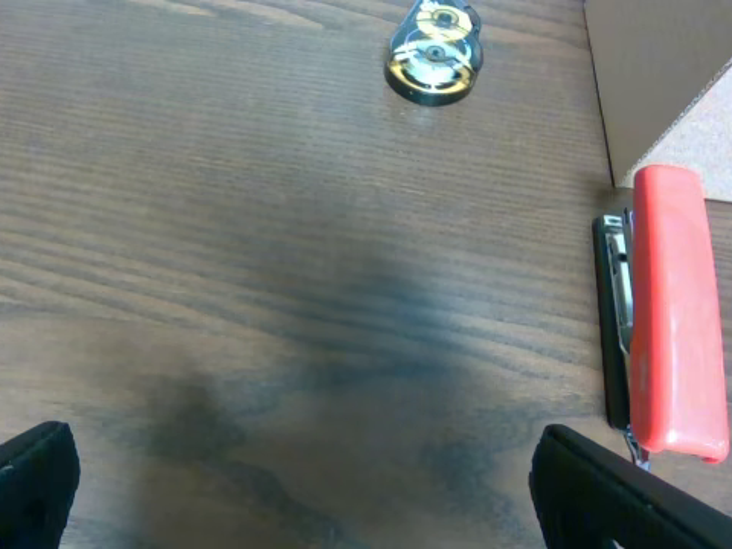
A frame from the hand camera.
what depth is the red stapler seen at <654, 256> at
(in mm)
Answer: About 164 mm.
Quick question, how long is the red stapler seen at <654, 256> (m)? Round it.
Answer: About 0.10 m.
